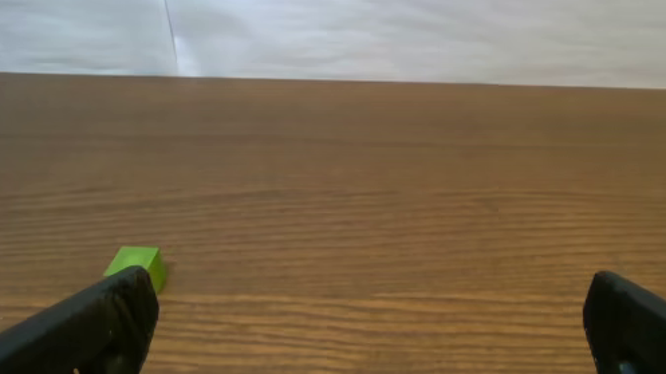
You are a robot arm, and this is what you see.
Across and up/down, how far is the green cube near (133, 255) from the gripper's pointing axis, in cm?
left: 16.7 centimetres, down: 13.0 centimetres
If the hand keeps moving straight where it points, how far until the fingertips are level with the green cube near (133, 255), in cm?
16.0 centimetres
